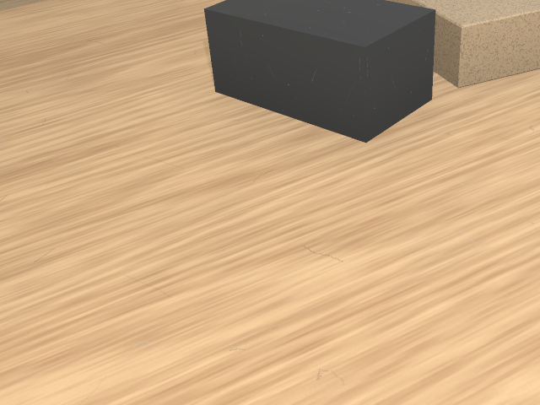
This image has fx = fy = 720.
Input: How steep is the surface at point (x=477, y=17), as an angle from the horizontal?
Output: 1°.
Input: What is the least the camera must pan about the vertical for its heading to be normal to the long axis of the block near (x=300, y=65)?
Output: 43°.
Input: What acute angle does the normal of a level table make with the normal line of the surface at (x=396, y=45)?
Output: 90°.
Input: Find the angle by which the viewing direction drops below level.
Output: 33°.
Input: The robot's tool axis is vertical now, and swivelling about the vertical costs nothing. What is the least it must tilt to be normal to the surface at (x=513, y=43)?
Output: 90°.
